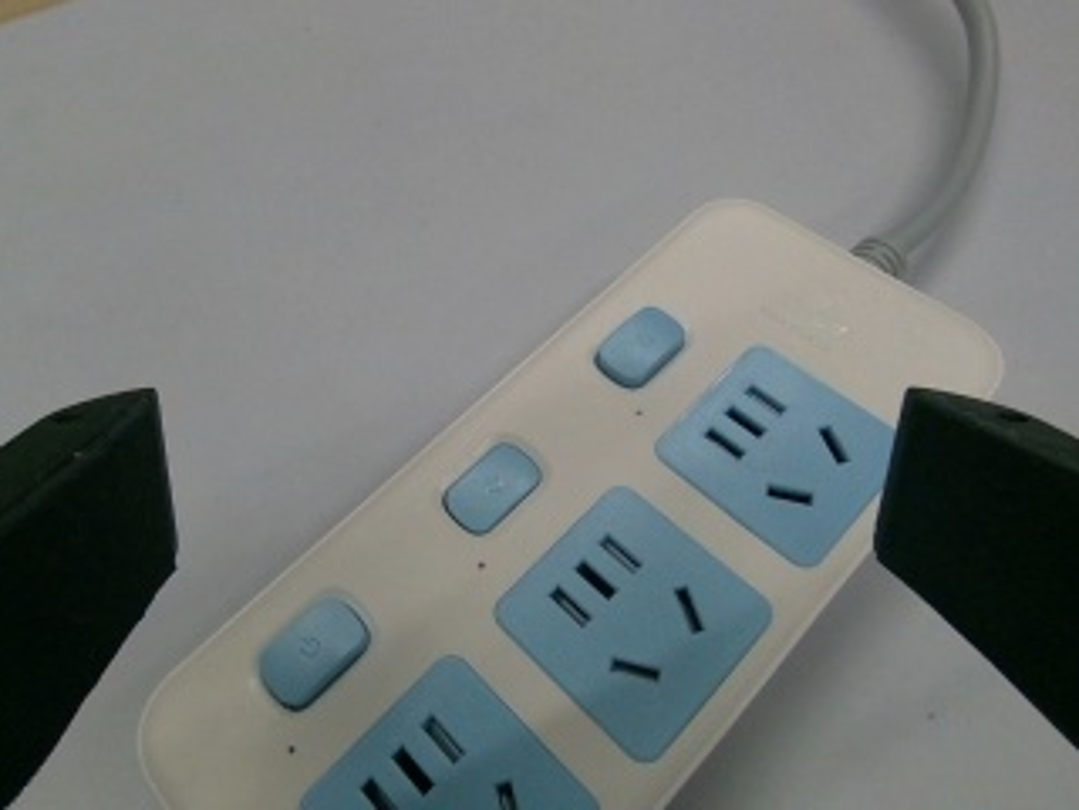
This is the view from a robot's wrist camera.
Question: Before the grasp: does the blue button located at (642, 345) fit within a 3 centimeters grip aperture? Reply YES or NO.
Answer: YES

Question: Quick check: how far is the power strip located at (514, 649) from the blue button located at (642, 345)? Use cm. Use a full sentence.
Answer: The blue button located at (642, 345) lies at a distance from the power strip located at (514, 649) of about 6.3 centimeters.

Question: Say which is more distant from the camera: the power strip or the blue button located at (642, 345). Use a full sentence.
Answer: Ranking the power strip and the blue button located at (642, 345) by depth, the farther comes out as the blue button.

